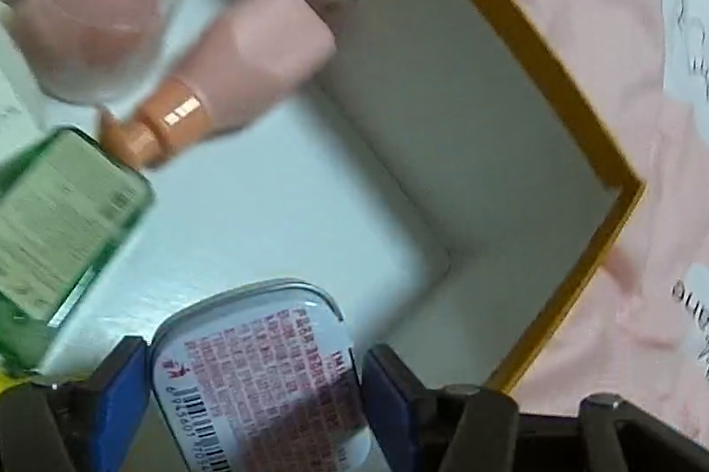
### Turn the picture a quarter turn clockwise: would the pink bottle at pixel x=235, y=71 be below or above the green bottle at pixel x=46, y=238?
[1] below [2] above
[1]

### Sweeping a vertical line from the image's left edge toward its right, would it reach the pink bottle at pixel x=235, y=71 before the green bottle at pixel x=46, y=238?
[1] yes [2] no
[2]

